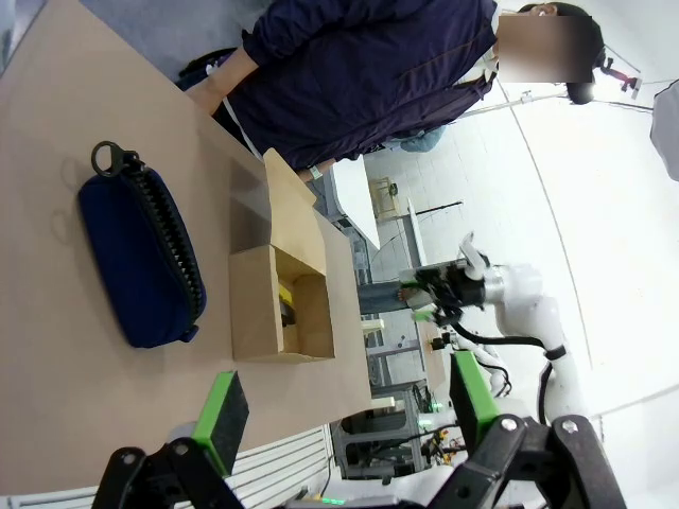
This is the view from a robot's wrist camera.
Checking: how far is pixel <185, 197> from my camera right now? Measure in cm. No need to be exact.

57 cm.

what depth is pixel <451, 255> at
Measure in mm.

4399 mm.

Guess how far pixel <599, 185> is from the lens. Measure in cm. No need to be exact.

377 cm.

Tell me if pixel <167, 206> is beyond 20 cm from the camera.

Yes.

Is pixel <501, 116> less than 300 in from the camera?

Yes.

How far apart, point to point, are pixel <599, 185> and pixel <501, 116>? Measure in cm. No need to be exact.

161 cm.

